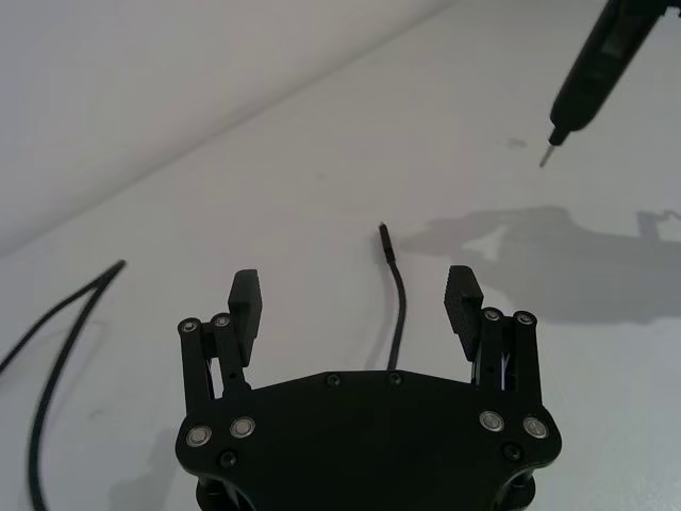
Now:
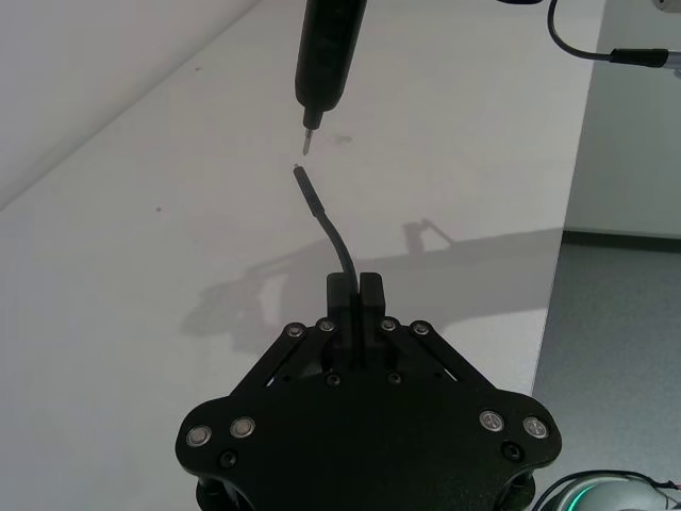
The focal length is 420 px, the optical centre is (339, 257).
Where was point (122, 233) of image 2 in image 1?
[308, 207]
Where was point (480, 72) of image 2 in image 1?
out of view
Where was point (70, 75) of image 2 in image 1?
[286, 72]
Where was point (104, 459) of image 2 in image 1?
hidden
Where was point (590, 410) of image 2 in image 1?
out of view
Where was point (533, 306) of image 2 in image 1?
out of view
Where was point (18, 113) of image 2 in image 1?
[242, 98]
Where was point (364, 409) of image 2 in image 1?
on the gripper
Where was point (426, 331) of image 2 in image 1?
on the gripper
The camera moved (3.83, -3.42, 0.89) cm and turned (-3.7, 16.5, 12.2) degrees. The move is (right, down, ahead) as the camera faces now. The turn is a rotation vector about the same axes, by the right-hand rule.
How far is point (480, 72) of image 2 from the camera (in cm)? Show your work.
Match in image 1: out of view, so can't triangulate
Depth by eye ≈ 46.1 cm
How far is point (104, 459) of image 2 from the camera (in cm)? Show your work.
Match in image 1: hidden, so can't triangulate
Depth by eye ≈ 26.2 cm
